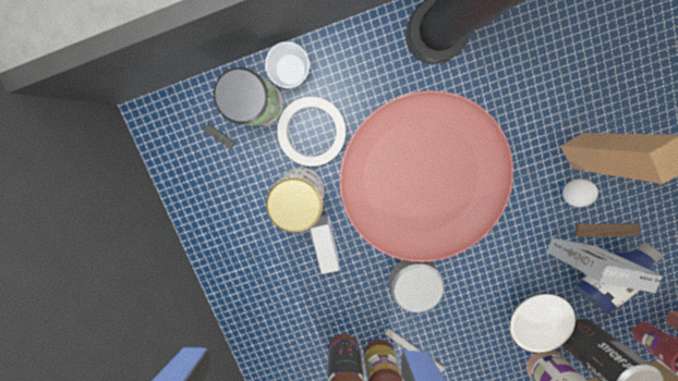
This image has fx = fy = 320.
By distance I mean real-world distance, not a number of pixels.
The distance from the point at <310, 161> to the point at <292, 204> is 3.9in.
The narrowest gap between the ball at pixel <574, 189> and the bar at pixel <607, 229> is 1.6in.
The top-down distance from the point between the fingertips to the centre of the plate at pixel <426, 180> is 6.1in.
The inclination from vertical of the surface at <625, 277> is 90°.
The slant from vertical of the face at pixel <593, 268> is 0°.
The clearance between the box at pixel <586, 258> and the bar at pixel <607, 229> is 0.4in.
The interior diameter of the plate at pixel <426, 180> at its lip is 10.1in.
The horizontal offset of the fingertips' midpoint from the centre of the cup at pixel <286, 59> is 7.3in.
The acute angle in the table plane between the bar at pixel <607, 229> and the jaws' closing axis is 1°.
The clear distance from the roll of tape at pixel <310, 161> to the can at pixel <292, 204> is 0.3in.
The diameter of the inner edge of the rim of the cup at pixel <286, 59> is 2.3in.
